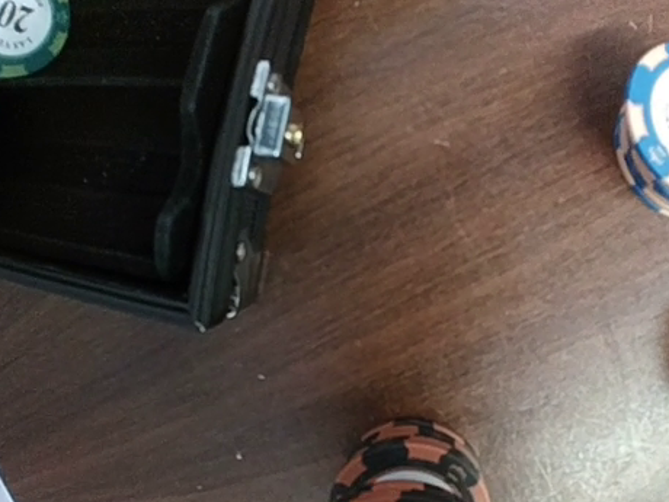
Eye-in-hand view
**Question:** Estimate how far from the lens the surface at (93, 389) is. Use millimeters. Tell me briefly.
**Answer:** Relative to the camera, the surface at (93, 389) sits at a depth of 143 millimeters.

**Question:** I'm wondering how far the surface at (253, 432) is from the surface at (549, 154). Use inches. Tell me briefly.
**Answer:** The real-world distance between the surface at (549, 154) and the surface at (253, 432) is approximately 4.4 inches.

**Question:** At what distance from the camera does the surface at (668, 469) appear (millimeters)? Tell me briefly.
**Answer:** From where the picture was taken, the surface at (668, 469) is about 110 millimeters away.

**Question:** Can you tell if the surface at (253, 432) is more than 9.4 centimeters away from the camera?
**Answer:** Yep.

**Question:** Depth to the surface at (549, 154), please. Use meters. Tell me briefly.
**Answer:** The surface at (549, 154) sits 0.118 meters from the camera.

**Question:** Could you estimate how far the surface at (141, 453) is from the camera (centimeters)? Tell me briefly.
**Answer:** The z-distance from the camera to the surface at (141, 453) is 14.0 centimeters.

